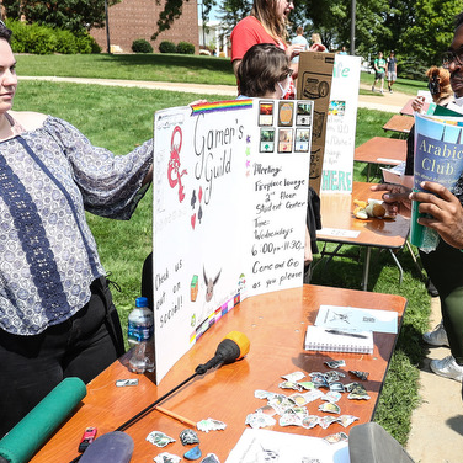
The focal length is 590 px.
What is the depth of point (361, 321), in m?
2.795
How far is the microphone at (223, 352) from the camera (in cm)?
231.8
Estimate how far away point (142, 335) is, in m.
2.182
